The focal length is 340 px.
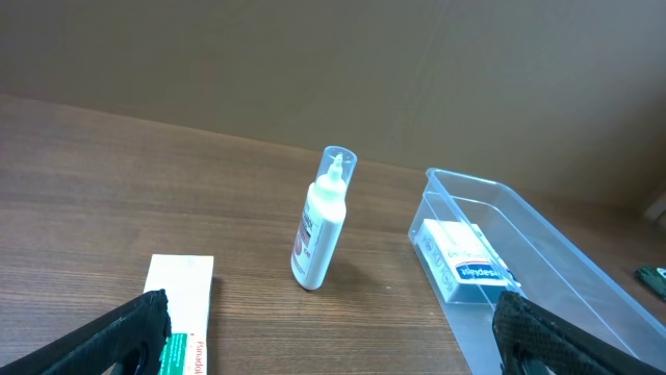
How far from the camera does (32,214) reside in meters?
0.318

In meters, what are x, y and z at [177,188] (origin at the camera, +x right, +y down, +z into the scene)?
(-0.194, -0.001, 0.416)

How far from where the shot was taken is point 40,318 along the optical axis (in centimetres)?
23.9

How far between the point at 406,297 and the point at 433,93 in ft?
1.248

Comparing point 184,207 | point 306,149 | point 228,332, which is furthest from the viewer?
point 306,149

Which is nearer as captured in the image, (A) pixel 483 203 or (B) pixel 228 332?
(B) pixel 228 332

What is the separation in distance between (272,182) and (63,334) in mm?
294

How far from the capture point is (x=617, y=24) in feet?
1.877

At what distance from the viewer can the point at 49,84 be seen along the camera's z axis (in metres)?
0.500

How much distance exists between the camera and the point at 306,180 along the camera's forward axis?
1.711ft

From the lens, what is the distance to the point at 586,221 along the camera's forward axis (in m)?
0.710

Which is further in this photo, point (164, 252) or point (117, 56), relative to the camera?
point (117, 56)

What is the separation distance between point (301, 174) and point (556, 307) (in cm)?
37.1

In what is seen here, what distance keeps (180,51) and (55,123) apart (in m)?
0.198

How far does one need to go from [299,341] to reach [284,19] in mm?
438

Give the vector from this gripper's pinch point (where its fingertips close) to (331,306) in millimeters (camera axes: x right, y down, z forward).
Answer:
(-2, 79, 227)

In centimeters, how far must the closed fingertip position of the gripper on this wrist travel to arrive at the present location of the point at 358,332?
23.3

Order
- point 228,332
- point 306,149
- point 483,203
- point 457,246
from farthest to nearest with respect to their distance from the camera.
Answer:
point 306,149 → point 483,203 → point 457,246 → point 228,332

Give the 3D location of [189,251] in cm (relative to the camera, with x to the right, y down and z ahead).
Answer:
(-14.3, 6.2, 33.3)

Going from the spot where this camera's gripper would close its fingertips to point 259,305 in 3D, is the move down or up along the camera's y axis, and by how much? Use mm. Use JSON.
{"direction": "down", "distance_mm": 71}

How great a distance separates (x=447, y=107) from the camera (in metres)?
0.615

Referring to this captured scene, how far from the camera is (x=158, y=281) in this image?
0.259 meters

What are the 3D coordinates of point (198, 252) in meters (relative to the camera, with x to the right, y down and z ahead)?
(-0.135, 0.064, 0.334)

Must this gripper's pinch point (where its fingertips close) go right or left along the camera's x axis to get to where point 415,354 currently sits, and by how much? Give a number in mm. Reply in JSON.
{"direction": "right", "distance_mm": 74}

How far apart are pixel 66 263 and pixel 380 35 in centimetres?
49.3

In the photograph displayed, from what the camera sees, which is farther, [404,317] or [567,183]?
[567,183]

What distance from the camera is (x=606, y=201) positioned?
806 mm
